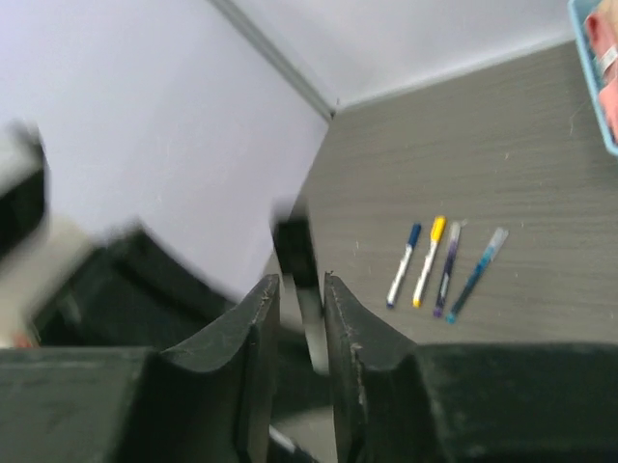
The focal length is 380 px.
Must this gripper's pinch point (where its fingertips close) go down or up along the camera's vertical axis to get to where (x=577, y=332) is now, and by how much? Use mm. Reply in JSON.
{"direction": "down", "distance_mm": 81}

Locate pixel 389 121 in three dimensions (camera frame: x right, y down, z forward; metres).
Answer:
(0.177, -0.238, 0.782)

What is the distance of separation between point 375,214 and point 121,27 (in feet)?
1.89

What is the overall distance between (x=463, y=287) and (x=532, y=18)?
0.46 metres

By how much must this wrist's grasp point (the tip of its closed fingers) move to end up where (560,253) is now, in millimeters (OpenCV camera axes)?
(297, 2, 282)

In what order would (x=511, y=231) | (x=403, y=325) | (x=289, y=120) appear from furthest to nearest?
(x=289, y=120) > (x=403, y=325) > (x=511, y=231)

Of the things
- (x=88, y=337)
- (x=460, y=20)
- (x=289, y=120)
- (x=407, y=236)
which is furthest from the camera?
(x=289, y=120)

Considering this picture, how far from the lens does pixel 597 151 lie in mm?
460

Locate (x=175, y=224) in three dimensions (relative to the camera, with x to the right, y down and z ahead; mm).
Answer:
(-258, -23, 761)

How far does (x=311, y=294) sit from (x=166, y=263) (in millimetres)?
64

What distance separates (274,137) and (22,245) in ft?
2.71

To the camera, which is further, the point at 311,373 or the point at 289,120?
the point at 289,120

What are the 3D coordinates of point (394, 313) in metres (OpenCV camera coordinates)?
(0.130, 0.112, 0.543)

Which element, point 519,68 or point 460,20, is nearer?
point 519,68

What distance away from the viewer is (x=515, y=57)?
24.92 inches

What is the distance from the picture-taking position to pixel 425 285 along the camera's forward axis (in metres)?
0.53

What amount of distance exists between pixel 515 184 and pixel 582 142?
0.298ft

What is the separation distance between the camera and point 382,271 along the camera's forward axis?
595 mm

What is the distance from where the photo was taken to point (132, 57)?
2.303ft

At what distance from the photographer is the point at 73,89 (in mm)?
641

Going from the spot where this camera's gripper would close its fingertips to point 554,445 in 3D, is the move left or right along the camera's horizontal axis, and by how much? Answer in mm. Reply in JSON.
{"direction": "right", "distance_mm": 21}

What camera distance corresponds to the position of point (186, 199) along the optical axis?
77.5 cm

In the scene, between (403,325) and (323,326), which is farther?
(403,325)

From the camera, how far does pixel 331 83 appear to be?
926 mm

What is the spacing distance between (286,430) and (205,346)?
1.835ft

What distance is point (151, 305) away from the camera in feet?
0.47

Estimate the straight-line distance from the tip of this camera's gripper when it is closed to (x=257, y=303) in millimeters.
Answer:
41
